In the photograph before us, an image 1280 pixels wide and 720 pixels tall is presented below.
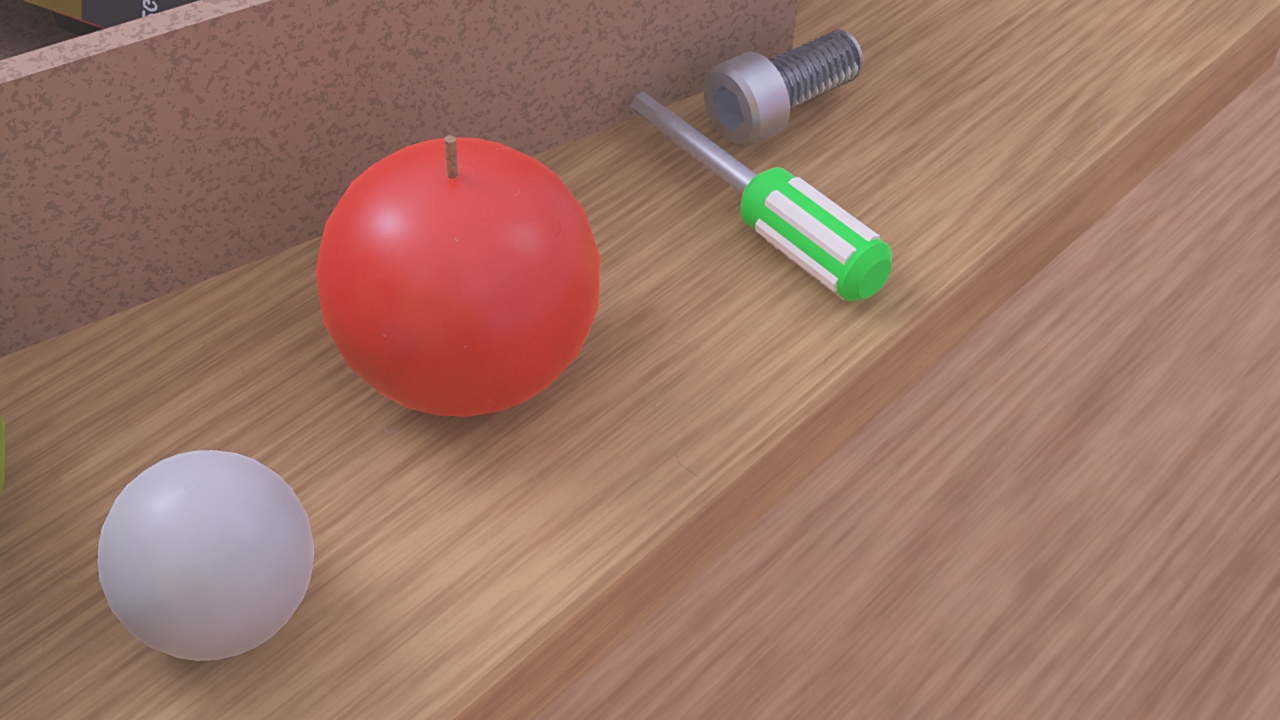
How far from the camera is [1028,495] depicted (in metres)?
1.194

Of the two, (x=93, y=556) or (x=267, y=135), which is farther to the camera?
(x=267, y=135)

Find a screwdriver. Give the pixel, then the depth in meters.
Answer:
(788,213), 0.416 meters

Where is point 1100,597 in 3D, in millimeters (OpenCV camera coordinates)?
(326, 168, 1130)

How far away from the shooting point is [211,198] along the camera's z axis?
40.1cm

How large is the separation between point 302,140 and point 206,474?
120 mm

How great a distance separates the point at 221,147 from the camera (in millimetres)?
393

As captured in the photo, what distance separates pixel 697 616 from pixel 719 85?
704mm

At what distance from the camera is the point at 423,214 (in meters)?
0.346

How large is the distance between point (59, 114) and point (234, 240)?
0.207 ft

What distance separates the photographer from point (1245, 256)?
139.3 centimetres

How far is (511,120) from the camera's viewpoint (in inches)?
17.45

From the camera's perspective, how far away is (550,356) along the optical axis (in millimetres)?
360

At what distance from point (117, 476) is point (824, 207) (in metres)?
0.188

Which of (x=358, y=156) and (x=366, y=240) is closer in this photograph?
(x=366, y=240)

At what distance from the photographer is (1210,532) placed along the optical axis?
1.174m

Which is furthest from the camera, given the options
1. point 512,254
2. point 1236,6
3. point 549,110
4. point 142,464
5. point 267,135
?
point 1236,6

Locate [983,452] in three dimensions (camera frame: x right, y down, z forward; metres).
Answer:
(0.264, 0.071, 1.223)
